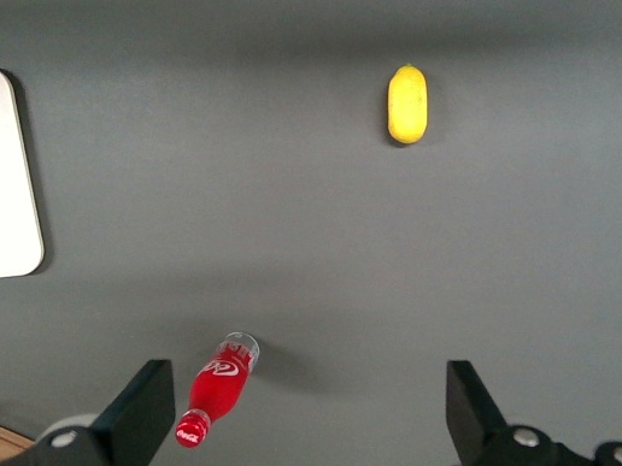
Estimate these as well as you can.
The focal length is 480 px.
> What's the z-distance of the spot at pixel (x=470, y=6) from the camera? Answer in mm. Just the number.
523
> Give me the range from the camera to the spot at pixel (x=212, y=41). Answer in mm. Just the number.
553
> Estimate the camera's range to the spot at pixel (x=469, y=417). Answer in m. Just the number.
0.118
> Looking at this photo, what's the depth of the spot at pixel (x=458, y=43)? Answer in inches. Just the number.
21.0
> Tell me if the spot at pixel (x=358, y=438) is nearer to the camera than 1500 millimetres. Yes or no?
Yes.
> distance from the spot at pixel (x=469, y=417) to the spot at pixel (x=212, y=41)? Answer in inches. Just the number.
21.0
